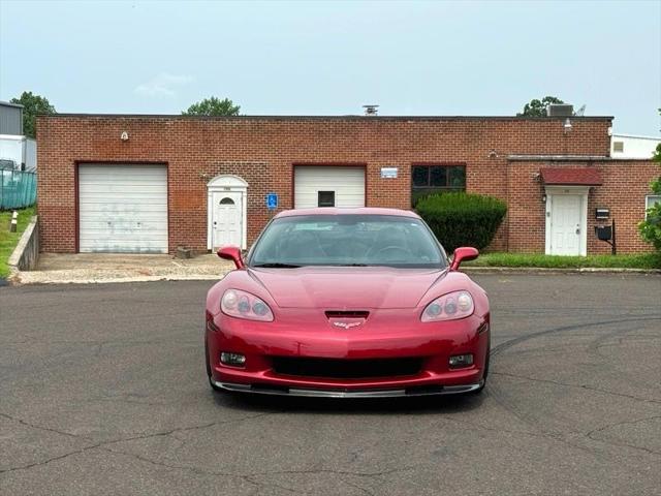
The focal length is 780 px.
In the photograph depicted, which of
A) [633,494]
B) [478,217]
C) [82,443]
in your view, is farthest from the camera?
[478,217]

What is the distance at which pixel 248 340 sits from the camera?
17.0 ft

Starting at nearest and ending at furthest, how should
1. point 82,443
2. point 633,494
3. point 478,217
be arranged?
point 633,494 < point 82,443 < point 478,217

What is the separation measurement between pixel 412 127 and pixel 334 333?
19374 mm

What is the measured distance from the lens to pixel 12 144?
3381cm

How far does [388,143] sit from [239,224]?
5242mm

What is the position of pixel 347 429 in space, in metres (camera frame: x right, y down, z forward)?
(0.11, 1.16, 5.00)

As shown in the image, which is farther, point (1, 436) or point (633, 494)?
point (1, 436)

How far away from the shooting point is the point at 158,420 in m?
5.25

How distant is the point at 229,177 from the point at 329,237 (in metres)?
17.5

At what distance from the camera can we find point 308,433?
492 cm

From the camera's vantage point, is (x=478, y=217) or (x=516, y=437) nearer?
(x=516, y=437)

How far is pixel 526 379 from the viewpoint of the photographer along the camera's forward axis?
651 cm

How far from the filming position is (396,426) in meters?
5.07

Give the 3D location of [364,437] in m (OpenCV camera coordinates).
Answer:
(0.21, 1.18, 4.83)

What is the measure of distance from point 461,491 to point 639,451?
1361 mm

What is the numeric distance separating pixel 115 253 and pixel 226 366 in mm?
19856

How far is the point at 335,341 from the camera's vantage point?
16.6 ft

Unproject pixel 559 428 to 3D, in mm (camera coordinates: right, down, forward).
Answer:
(1496, 1179, 5090)

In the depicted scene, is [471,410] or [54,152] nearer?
[471,410]

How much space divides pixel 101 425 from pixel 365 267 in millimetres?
2324

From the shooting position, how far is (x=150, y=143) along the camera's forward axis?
942 inches

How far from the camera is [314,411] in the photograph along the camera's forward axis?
5.41 m
